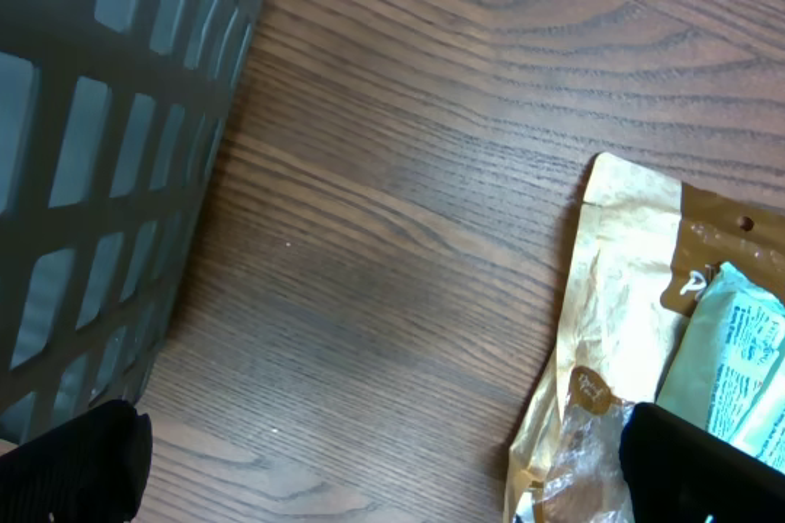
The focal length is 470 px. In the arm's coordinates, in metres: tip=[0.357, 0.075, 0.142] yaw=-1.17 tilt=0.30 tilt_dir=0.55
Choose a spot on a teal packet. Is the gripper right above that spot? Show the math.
Teal packet: at (747, 378)
Going straight down, the gripper lands at: (381, 280)
Gap right in the image: about 0.154 m
Gap up in the image: about -0.027 m
Image right, in the arm's axes = (cos(yaw), sin(yaw)) = (cos(-1.17), sin(-1.17)) = (0.390, -0.921)
Image up, in the arm's axes = (-sin(yaw), cos(yaw)) = (0.921, 0.390)
Move = gap right * image right + gap up * image up = 0.154 * (0.390, -0.921) + (-0.027) * (0.921, 0.390) = (0.035, -0.152) m
New position = tip + move = (0.357, 0.075) + (0.035, -0.152) = (0.392, -0.077) m
Distance to move = sqrt(0.035^2 + (-0.152)^2) = 0.156 m
Lined up (within 0.02 m)? 0.156 >= 0.02, so no
